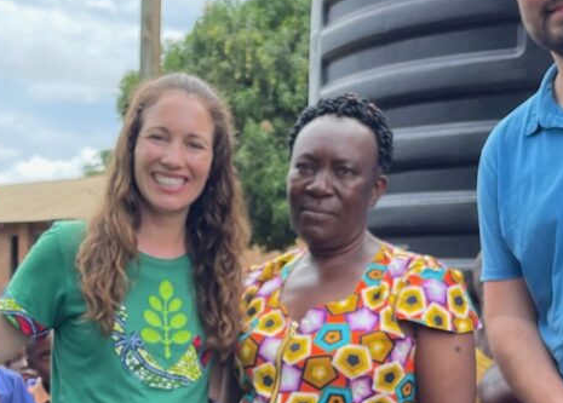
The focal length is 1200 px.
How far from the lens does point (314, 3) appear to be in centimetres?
525

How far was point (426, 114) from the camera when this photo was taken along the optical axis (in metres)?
4.33

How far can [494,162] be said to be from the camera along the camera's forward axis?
282 cm

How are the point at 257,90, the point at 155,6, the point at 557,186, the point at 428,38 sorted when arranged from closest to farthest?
the point at 557,186, the point at 428,38, the point at 155,6, the point at 257,90

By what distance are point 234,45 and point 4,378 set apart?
1518 cm

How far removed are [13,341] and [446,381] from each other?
0.97 metres

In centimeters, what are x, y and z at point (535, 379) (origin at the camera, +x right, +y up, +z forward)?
(54, -38, 257)

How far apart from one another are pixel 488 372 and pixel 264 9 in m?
17.3

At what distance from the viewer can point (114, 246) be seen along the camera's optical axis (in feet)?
8.77

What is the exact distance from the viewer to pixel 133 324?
2.64 metres

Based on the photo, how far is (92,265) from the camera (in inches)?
104

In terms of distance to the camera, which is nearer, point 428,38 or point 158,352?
point 158,352

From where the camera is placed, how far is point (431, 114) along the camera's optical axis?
4318mm

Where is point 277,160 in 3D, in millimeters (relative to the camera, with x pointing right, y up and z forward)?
(-56, 609, 17844)

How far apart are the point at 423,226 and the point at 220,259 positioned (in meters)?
1.66

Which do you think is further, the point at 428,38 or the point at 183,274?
the point at 428,38

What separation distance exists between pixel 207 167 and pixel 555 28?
2.77 ft

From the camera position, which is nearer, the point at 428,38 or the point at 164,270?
the point at 164,270

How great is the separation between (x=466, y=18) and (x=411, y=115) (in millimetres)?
408

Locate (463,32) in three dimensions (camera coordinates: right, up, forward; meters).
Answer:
(0.63, 0.59, 4.24)

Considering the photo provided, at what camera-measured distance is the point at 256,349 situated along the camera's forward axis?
266 cm

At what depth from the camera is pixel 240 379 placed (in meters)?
2.72

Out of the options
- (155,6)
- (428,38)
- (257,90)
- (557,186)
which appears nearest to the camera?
(557,186)
